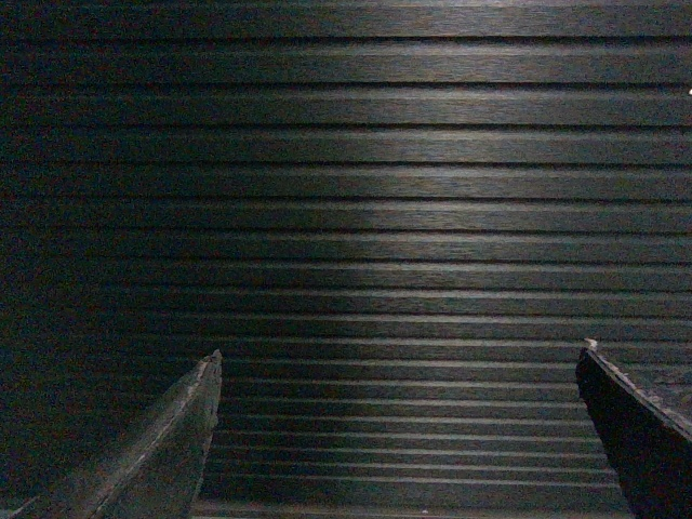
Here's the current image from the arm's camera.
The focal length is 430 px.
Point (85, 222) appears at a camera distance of 28.5 cm.
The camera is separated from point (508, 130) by 25.3 cm.
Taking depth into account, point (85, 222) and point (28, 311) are 9.8 cm apart.
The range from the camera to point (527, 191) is 26.9 cm.
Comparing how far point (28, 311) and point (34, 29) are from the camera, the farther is point (28, 311).
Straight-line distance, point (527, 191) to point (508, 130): 4.1 cm.
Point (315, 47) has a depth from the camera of 23.2 cm.
